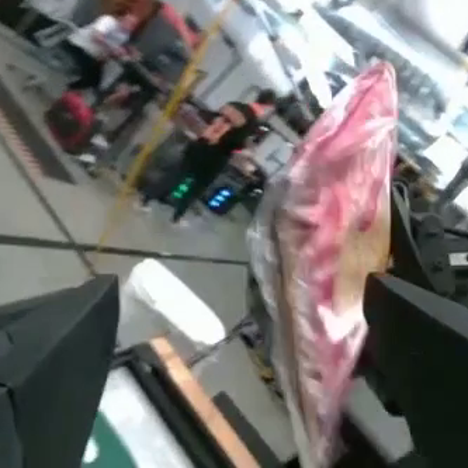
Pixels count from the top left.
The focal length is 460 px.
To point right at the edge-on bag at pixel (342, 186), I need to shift 4.2 centimeters right and 0.9 centimeters up.
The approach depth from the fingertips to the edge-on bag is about 6.6 centimeters.
